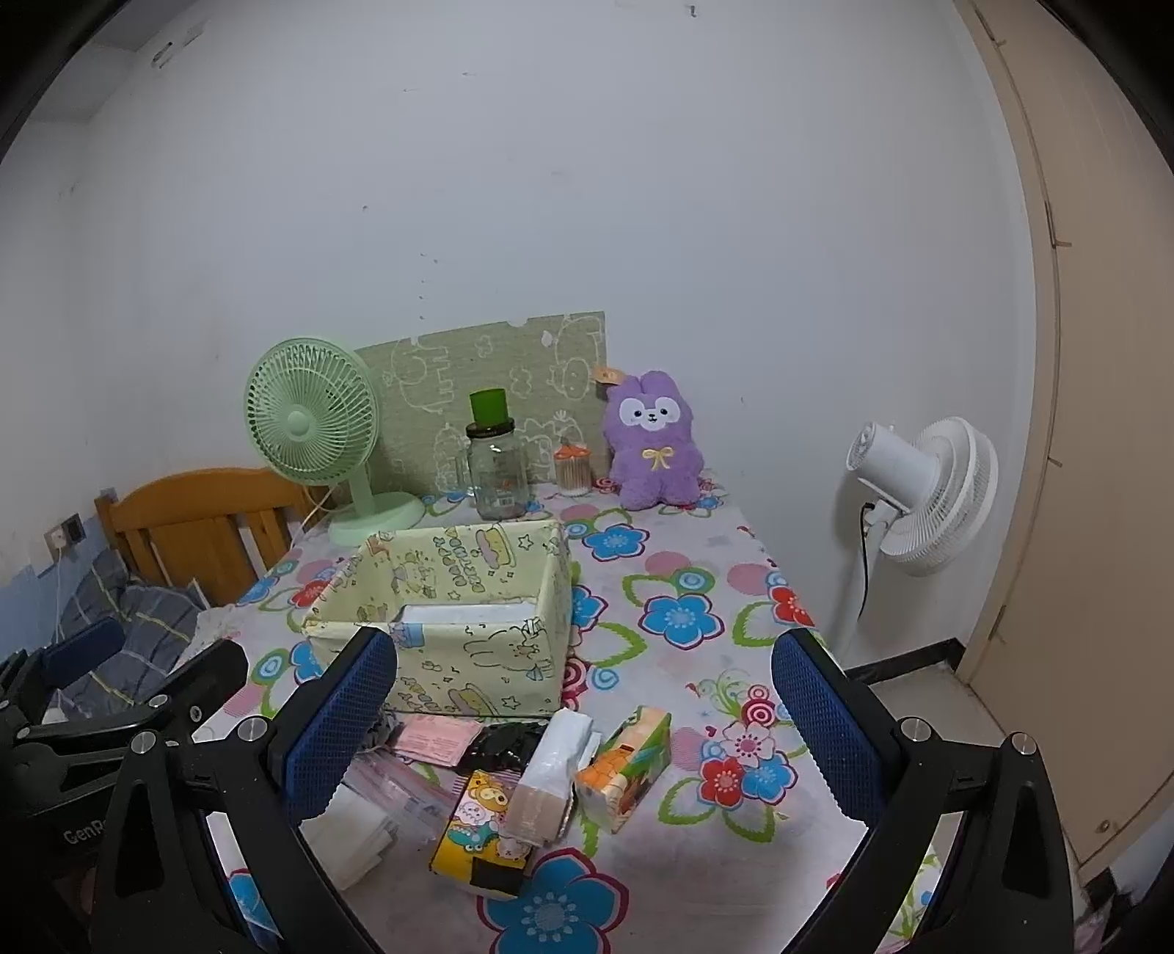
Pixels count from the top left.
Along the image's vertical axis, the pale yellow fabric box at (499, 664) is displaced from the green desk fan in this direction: down.
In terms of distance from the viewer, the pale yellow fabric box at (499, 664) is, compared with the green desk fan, closer.
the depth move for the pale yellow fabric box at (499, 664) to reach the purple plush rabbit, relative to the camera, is farther
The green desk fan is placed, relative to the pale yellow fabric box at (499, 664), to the left in this shot.
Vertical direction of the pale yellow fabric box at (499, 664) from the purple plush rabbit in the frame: down
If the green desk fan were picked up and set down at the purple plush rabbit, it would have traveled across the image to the right.
